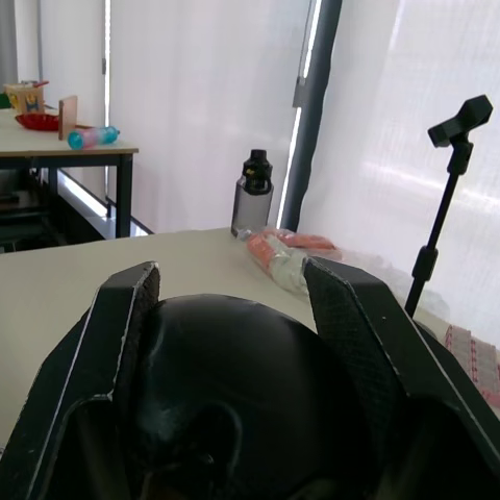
Width-wise, the bottle at (252,200) comes in at 0.083m.
In real life, the bottle at (252,200) is about 0.183m long.
Along the camera's viewing axis, the bottle at (252,200) is 0.939m out.
